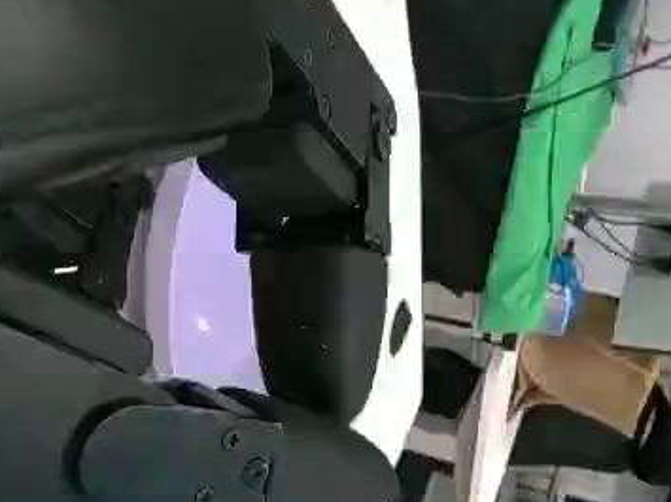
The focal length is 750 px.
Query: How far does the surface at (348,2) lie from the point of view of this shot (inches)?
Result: 19.2
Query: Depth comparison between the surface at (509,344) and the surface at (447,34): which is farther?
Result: surface at (509,344)
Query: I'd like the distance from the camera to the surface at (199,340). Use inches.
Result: 14.4
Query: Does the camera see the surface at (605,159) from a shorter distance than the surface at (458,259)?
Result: no
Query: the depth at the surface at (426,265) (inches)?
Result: 39.4
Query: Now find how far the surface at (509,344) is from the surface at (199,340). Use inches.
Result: 29.4
